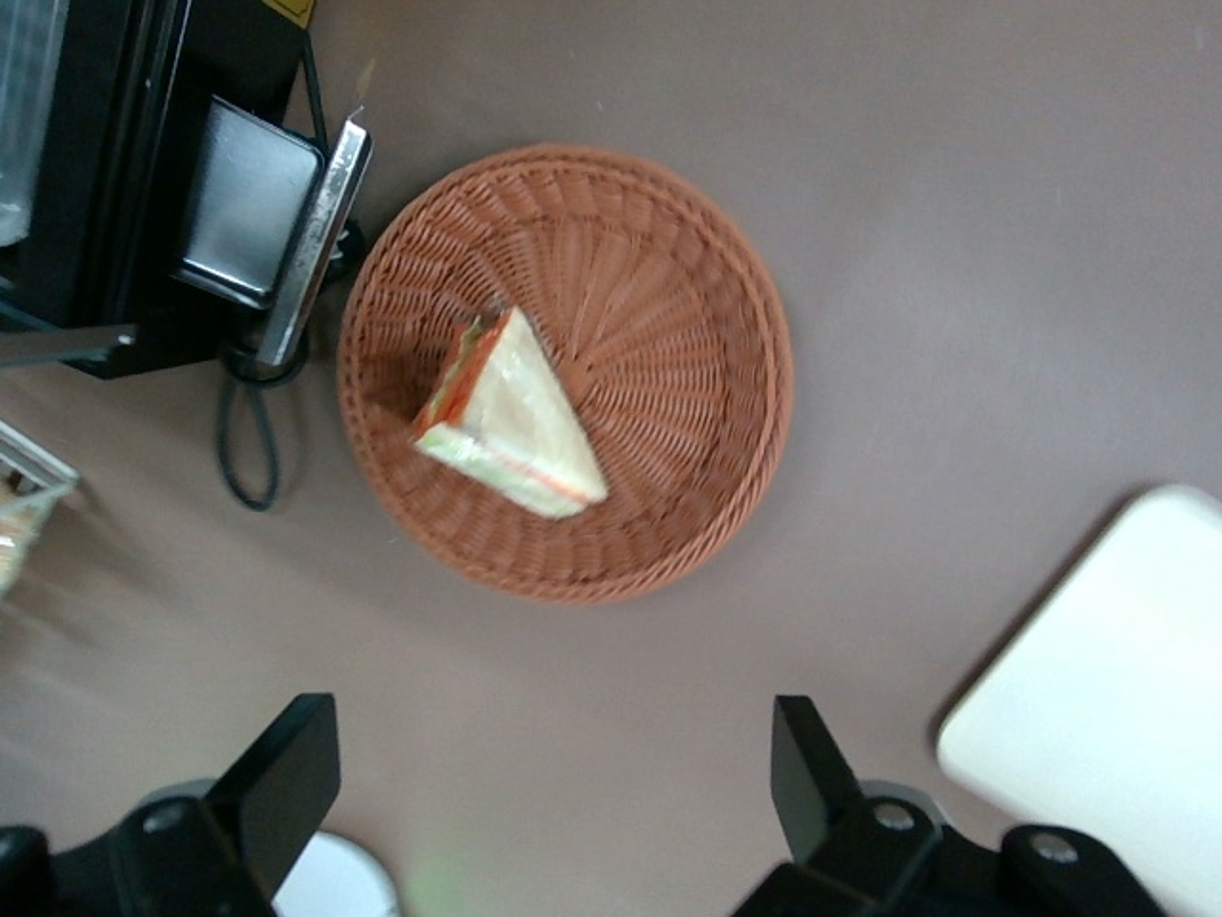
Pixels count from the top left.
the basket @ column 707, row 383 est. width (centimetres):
29.0
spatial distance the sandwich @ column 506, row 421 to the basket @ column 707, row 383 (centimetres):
14.9
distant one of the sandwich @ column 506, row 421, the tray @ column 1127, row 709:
tray
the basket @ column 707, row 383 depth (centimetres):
50.3
